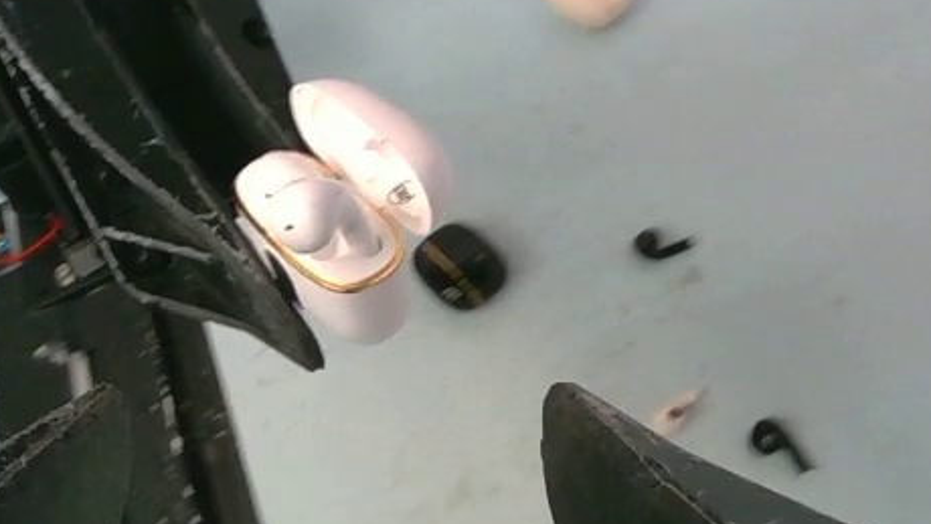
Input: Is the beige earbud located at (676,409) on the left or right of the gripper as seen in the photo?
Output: Right
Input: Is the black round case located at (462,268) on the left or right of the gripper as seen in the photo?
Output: Right
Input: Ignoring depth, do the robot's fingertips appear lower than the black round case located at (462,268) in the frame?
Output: Yes
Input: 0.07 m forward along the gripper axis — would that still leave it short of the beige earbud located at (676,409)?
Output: Yes
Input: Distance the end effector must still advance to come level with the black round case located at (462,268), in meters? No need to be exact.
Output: 0.24 m
